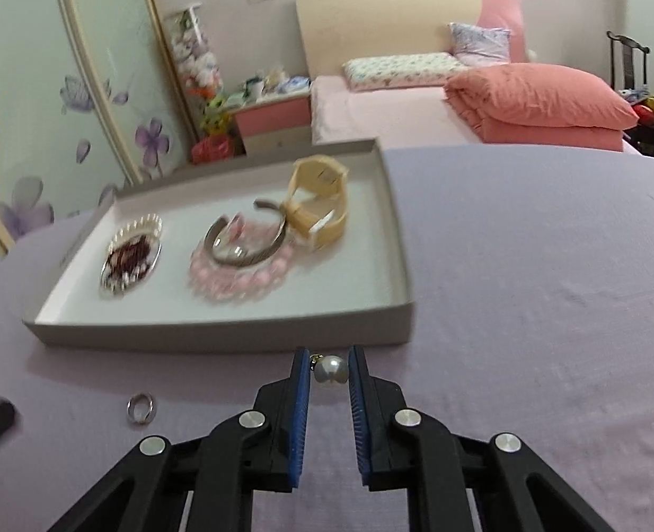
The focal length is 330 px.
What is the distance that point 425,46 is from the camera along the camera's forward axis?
1644mm

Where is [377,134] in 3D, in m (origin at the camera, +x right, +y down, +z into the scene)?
(0.178, -0.471, 1.097)

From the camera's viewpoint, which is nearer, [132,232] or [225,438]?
[225,438]

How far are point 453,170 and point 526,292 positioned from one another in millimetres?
163

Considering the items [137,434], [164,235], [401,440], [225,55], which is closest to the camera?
[401,440]

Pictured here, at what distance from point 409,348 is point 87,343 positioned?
23.6 centimetres

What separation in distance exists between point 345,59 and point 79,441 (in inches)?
83.53

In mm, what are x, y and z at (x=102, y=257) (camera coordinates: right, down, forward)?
(-245, -11, 296)

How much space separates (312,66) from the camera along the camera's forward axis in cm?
175.5

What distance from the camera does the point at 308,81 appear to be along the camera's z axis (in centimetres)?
174.5

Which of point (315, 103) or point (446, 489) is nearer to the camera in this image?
point (446, 489)

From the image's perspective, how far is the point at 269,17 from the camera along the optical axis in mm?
1574

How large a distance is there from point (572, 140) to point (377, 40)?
1341 mm

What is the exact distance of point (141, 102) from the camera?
142.4 cm

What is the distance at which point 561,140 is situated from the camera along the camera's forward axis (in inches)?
34.00

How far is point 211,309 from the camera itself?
0.217 m

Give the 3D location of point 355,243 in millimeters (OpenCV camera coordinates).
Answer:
(21, -16, 241)

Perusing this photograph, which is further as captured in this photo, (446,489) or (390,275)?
(390,275)

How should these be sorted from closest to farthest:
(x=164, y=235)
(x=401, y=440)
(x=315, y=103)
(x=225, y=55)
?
(x=401, y=440) < (x=164, y=235) < (x=315, y=103) < (x=225, y=55)

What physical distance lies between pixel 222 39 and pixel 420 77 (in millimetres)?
1252

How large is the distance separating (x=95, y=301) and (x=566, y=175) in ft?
1.617

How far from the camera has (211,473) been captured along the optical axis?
0.053 meters

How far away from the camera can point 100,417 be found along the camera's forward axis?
164 mm
